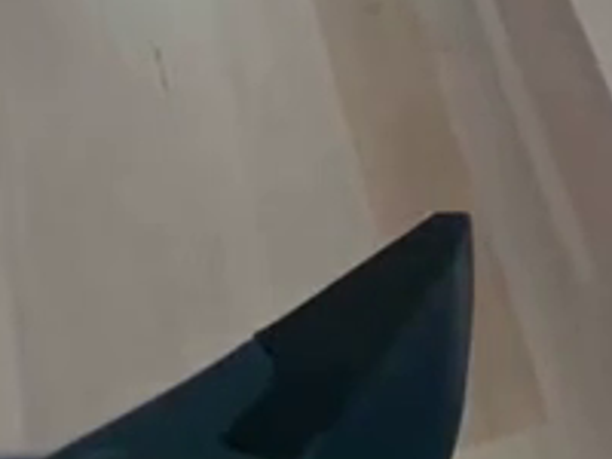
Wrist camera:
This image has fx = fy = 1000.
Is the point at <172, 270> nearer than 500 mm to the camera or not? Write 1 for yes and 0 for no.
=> 1
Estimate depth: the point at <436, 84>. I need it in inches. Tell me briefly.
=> The point at <436, 84> sits 18.8 in from the camera.
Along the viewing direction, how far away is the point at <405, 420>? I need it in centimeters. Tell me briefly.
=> Measured from the camera, the point at <405, 420> is 8.5 cm away.
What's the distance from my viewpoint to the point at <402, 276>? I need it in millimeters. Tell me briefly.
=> Relative to the camera, the point at <402, 276> sits at a depth of 90 mm.
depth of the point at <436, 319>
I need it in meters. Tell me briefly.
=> Seen from the camera, the point at <436, 319> lies at a depth of 0.092 m.
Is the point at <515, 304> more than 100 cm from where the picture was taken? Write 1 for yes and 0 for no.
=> 0
